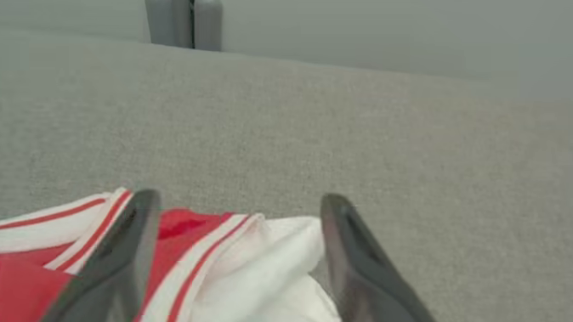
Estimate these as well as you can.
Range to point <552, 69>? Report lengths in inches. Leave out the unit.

24.9

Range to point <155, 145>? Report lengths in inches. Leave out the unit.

10.3

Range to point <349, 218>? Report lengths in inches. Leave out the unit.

3.8

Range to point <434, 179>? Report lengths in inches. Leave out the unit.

11.1

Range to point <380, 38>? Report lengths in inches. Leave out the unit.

24.2

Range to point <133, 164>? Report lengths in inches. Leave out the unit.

9.8

